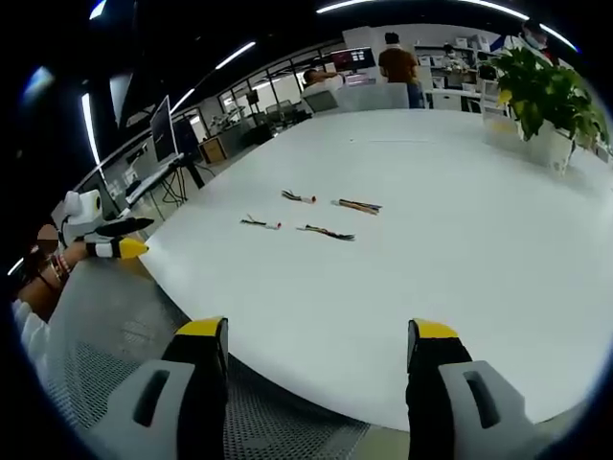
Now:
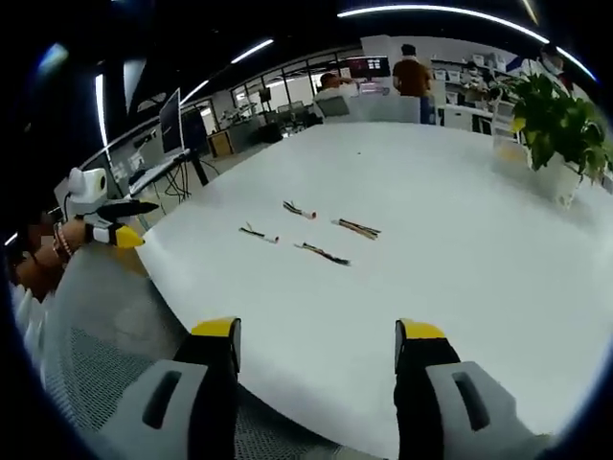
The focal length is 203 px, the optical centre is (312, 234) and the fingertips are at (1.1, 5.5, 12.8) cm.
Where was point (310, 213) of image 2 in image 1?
[310, 197]
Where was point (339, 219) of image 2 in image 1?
[339, 199]
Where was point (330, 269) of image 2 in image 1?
[335, 246]
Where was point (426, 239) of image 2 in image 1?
[427, 209]
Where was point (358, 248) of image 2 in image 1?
[361, 224]
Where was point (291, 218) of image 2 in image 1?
[291, 205]
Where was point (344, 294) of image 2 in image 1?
[351, 268]
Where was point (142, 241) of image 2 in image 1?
[146, 248]
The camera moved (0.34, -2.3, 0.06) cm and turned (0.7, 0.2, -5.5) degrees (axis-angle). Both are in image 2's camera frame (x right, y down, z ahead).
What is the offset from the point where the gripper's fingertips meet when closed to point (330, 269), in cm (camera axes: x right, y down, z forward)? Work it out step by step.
Match in image 1: (335, 246)
Lens distortion: too large to triangulate
Depth ≈ 25.0 cm
Right of the camera = (x - centre x) · depth / focal length = (330 - 312) · 25.0 / 203 = 2.2 cm
Down from the camera = (y - centre y) · depth / focal length = (269 - 234) · 25.0 / 203 = 4.3 cm
From the fingertips = (right, down, depth) - fingertips = (2.2, 4.3, 25.0) - (1.1, 5.5, 12.8) = (1.1, -1.2, 12.2) cm
Between the fingers? no
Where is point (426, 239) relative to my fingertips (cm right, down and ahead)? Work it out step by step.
Match in image 1: (427, 209)
Lens distortion: too large to triangulate
Depth ≈ 25.2 cm
Right of the camera ≈ 15.9 cm
Down from the camera ≈ 0.6 cm
From the fingertips = (right, down, depth) - fingertips = (15.9, 0.6, 25.2) - (1.1, 5.5, 12.8) = (14.8, -4.9, 12.4) cm
Between the fingers? no
